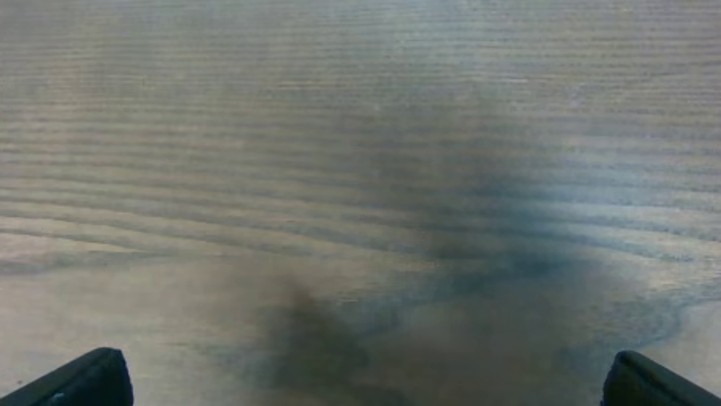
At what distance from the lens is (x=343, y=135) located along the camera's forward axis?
21.2 centimetres

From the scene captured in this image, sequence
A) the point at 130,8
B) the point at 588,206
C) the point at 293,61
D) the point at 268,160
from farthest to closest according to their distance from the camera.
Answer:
1. the point at 130,8
2. the point at 293,61
3. the point at 268,160
4. the point at 588,206

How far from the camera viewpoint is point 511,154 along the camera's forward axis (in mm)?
197

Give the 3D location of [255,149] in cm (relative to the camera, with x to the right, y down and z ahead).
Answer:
(-4.4, -2.2, 21.6)

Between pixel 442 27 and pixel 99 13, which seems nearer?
pixel 442 27

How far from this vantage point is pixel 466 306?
17.5 cm

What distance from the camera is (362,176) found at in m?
0.202

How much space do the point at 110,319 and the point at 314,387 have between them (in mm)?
83

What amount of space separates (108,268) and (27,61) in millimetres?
135

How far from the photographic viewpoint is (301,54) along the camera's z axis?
23.4 cm

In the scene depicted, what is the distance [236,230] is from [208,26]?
0.113 metres

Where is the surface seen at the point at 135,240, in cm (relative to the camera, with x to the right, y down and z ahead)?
(-9.0, 1.5, 20.5)

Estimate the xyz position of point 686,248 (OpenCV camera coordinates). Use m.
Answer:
(0.110, 0.015, 0.172)

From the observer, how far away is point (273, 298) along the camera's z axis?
0.612 ft

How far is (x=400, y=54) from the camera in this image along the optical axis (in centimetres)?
22.6

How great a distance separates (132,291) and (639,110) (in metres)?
0.206

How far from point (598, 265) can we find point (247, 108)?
153 mm

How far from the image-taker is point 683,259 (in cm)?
17.1

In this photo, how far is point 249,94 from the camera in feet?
0.751

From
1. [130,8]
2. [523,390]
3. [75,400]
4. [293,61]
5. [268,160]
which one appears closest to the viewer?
[75,400]

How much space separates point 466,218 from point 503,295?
0.102ft

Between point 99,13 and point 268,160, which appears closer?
point 268,160

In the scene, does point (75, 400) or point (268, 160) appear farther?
point (268, 160)
